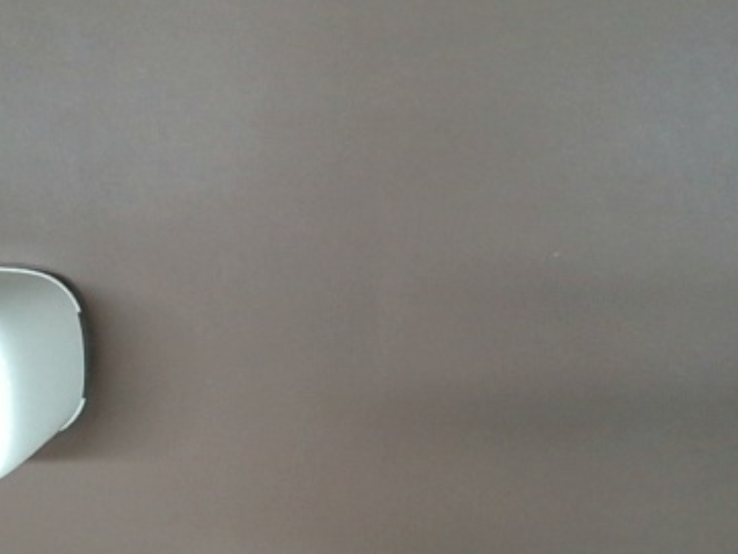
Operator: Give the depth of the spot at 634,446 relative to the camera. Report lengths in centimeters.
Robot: 65.8 centimeters
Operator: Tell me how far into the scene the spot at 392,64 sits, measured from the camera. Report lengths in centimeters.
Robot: 61.5 centimeters
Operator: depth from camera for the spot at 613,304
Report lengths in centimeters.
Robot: 64.5 centimeters
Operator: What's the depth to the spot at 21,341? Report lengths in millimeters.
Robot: 496 millimeters
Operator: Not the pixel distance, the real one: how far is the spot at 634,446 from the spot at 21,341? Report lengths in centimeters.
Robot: 47.7 centimeters
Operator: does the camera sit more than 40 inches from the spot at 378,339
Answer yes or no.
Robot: no
